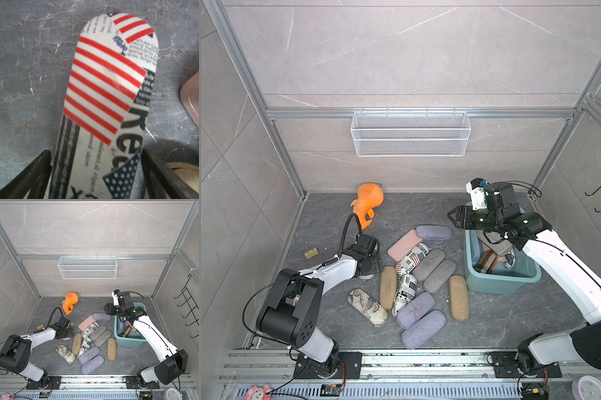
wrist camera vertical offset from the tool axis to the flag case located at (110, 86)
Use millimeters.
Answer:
up: 64 millimetres
